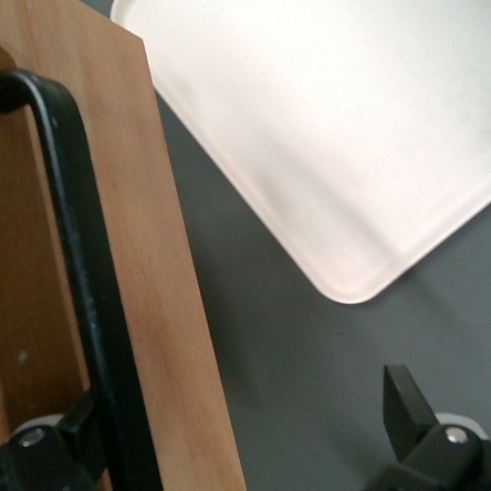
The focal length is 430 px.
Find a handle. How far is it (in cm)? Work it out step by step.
Location: (3, 92)
Opposite edges: (10, 68), (156, 461)
Size in the image = √((156 - 10)² + (461 - 68)²) = 419 px
Real size ≈ 12.5 cm
Distance from the camera = focal length · real size / size in the image = 430 · 12.5 / 419 = 12.8 cm
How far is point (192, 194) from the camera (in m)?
0.405
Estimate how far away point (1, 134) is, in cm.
13.9
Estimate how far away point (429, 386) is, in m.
0.336
